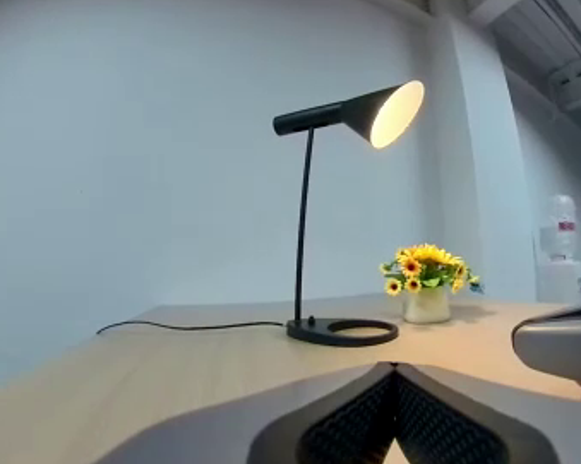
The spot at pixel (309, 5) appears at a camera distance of 129.8 centimeters.
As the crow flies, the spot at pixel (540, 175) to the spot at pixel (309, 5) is 249.0 centimeters.
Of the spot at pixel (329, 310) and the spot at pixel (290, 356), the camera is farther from the spot at pixel (329, 310).
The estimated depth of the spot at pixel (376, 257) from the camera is 112.5 centimeters.
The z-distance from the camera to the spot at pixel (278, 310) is 78.7 centimeters.
